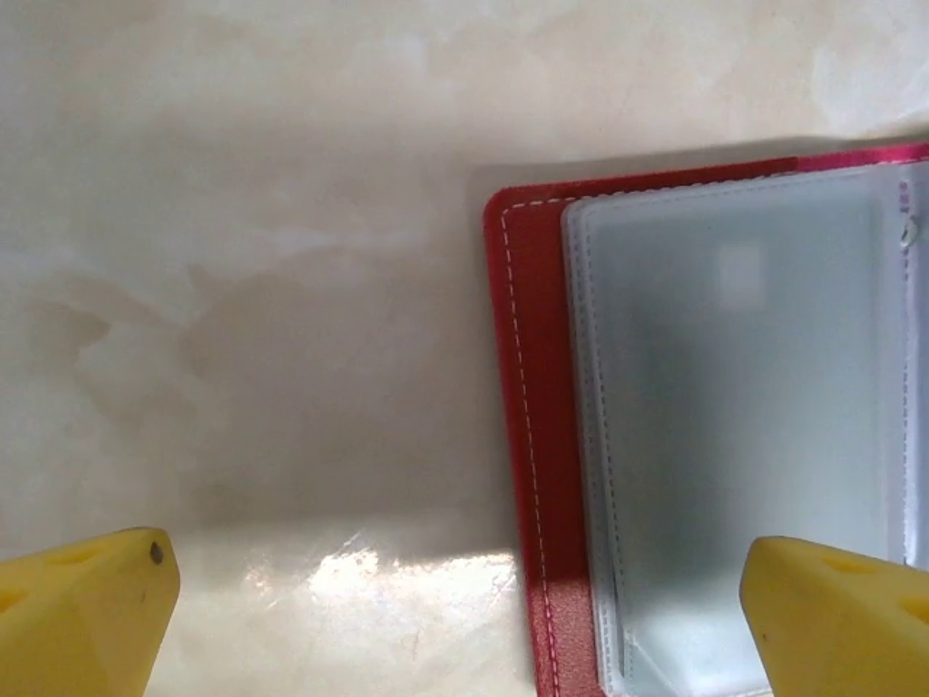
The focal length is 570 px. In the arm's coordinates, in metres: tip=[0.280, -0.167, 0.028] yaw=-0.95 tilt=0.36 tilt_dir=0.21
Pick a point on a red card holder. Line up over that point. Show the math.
Red card holder: at (520, 214)
Where the gripper would land: (446, 521)
Offset right in the image ≈ 0.013 m
Offset up in the image ≈ 0.058 m
Image right, in the arm's axes = (cos(yaw), sin(yaw)) = (cos(-0.95), sin(-0.95)) = (0.582, -0.813)
Image up, in the arm's axes = (-sin(yaw), cos(yaw)) = (0.813, 0.582)
Move = offset right × image right + offset up × image up = 0.013 × (0.582, -0.813) + 0.058 × (0.813, 0.582) = (0.055, 0.023) m
Target = tip + move = (0.280, -0.167) + (0.055, 0.023) = (0.335, -0.144) m
Distance to move = √(0.055² + 0.023²) = 0.060 m
Lined up already (within 0.02 m)? 0.060 ≥ 0.02, so no
